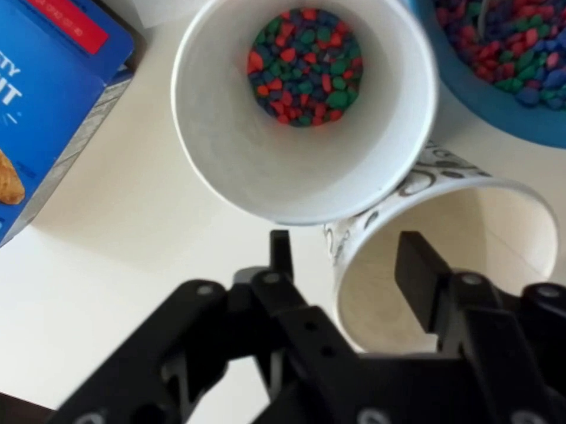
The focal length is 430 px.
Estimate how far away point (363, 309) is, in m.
0.19
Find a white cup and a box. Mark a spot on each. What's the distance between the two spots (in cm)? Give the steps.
White cup: pixel (300, 175), depth ≈ 19.3 cm
Box: pixel (7, 71), depth ≈ 22.2 cm
Gap across the image ≈ 15.8 cm
Depth gap = 22.2 − 19.3 = 2.9 cm
Straight-line distance = √(gap across the image² + depth gap²) = √(15.8² + 2.9²) = 16.1 cm
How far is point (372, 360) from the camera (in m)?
0.09
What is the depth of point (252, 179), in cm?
17.9
